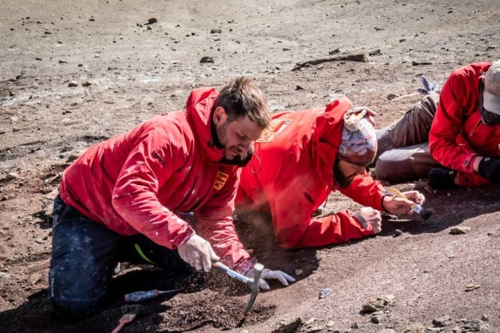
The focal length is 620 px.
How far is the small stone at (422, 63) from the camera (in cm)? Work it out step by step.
Endpoints: (411, 63), (432, 64)
Real size ≈ 27.1 cm
Size in the image = √((432 - 411)² + (64 - 63)²) = 21 px
Depth = focal length · real size / size in the image = 620 · 27.1 / 21 = 800.1 cm
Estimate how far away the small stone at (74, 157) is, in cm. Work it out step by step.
Endpoints: (67, 162), (82, 151)
Real size ≈ 17.6 cm
Size in the image = √((82 - 67)² + (162 - 151)²) = 19 px
Depth = focal length · real size / size in the image = 620 · 17.6 / 19 = 574.3 cm
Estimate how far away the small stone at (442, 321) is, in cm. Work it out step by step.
Endpoints: (432, 323), (451, 319)
Real size ≈ 8.3 cm
Size in the image = √((451 - 432)² + (323 - 319)²) = 19 px
Depth = focal length · real size / size in the image = 620 · 8.3 / 19 = 270.8 cm
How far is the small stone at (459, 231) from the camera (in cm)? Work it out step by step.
Endpoints: (449, 231), (470, 229)
Real size ≈ 12.9 cm
Size in the image = √((470 - 449)² + (231 - 229)²) = 21 px
Depth = focal length · real size / size in the image = 620 · 12.9 / 21 = 380.9 cm
